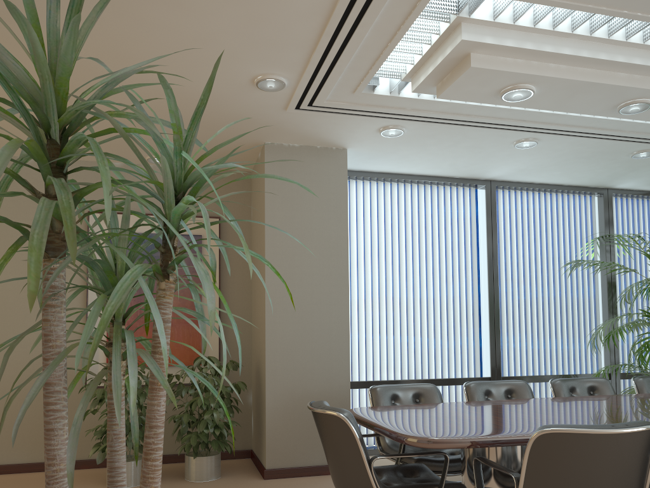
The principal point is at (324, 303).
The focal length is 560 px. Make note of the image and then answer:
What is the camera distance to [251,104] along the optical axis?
4.31 metres

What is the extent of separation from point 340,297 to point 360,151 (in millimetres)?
1444

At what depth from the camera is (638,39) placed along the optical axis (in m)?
3.47

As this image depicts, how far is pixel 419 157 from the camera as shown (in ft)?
18.5

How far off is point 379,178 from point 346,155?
0.90m

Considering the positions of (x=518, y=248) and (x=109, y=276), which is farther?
(x=518, y=248)

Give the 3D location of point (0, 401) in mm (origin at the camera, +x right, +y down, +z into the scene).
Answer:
(-3061, 928, 5288)

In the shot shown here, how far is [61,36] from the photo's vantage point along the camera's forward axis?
3.64ft

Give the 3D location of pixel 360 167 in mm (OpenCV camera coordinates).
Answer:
(380, -1442, 5932)

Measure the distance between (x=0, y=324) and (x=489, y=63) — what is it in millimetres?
4811

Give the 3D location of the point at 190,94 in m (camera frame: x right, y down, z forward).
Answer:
(-1.00, -1.54, 4.13)

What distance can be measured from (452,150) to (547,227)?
2.04 m

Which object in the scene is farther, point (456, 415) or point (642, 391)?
point (642, 391)

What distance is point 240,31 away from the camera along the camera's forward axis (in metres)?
3.29

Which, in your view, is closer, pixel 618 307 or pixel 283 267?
pixel 283 267

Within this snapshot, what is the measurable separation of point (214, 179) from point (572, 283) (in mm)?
6382

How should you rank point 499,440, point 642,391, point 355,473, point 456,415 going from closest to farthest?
point 499,440
point 355,473
point 456,415
point 642,391

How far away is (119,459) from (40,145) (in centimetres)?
69

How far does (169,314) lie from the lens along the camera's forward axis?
120 cm

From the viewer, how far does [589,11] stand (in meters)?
3.10

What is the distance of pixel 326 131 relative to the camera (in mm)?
4900

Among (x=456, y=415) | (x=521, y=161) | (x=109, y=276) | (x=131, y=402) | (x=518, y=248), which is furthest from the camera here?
(x=518, y=248)

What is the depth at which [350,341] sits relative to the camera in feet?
19.9
